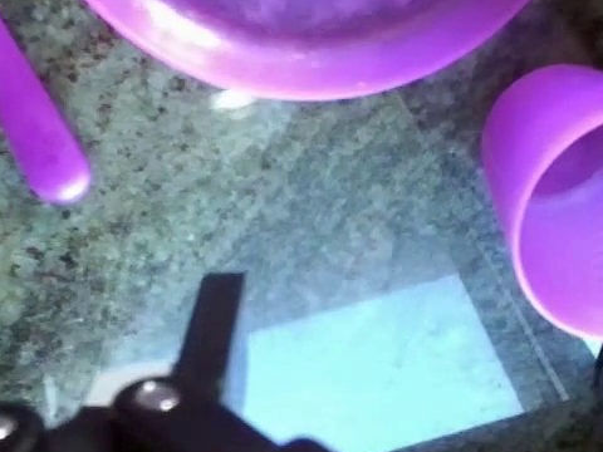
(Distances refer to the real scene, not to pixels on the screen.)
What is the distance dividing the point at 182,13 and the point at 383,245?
4.61 inches

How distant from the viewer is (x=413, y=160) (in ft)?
1.125

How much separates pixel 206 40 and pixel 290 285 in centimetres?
10.4

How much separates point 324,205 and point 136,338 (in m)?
0.093

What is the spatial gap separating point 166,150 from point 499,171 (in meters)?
0.119

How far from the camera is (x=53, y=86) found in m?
0.322

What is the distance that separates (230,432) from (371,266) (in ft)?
0.837

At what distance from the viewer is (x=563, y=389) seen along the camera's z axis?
1.283 ft

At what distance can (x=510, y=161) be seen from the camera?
28.5 cm

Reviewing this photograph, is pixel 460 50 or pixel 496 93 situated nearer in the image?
pixel 460 50

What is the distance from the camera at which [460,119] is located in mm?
337

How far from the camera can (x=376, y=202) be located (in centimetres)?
34.9

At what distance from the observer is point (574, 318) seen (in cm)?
28.1

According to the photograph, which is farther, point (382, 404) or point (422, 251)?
point (382, 404)

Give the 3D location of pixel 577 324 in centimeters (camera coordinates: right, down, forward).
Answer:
(8.4, 3.0, 28.0)

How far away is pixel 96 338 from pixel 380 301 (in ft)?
0.371

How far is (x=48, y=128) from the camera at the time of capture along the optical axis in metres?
0.322

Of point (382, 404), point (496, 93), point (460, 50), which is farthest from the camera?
point (382, 404)

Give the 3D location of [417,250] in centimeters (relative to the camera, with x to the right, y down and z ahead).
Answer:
(4.5, 1.0, 35.9)

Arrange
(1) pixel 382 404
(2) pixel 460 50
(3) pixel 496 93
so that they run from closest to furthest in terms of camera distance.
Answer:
(2) pixel 460 50 → (3) pixel 496 93 → (1) pixel 382 404

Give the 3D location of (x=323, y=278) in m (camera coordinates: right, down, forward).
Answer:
(0.009, 0.020, 0.361)

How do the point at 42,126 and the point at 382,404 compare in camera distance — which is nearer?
the point at 42,126

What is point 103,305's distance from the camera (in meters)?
0.359
